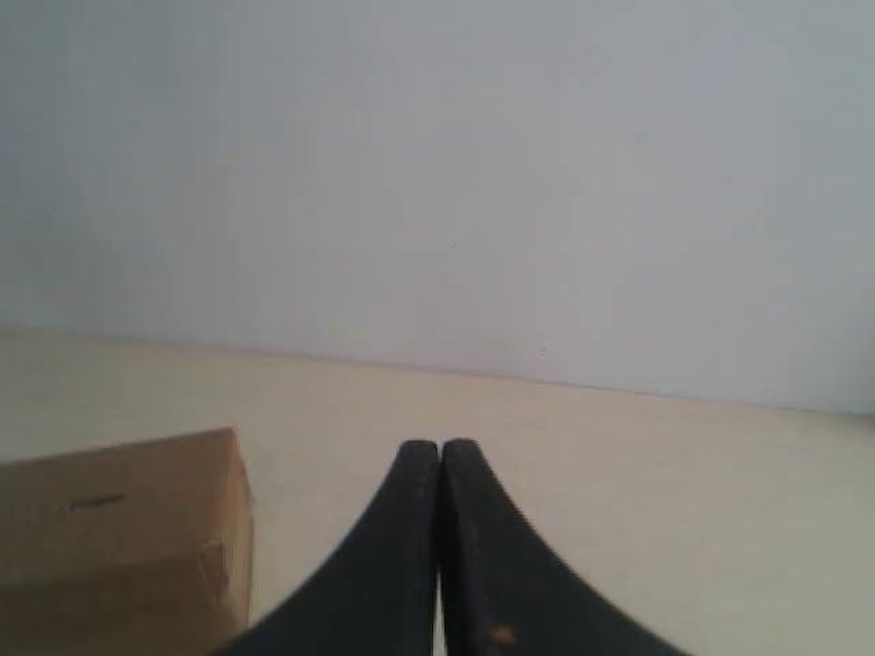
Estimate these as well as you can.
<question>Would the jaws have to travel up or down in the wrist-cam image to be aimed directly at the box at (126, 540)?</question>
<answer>Down.</answer>
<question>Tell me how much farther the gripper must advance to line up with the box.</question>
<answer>About 23.5 cm.</answer>
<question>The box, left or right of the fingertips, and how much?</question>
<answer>18.5 cm to the left.</answer>
